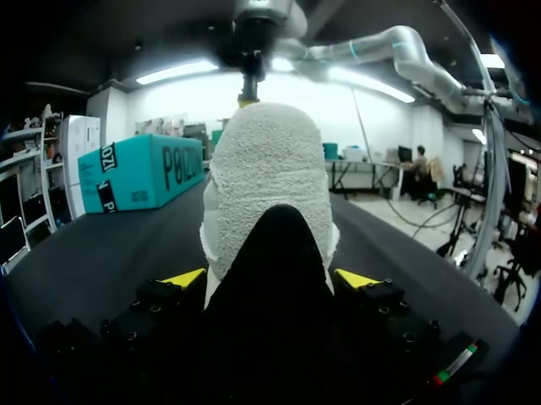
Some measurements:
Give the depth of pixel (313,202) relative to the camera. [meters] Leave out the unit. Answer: 0.085
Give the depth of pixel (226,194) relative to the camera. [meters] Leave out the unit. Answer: 0.085
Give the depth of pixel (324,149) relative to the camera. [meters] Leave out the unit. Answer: 2.743
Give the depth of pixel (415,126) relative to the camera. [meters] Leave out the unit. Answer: 3.175
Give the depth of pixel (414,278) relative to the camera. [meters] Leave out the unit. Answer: 0.112
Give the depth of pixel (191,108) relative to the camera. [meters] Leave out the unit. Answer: 2.668
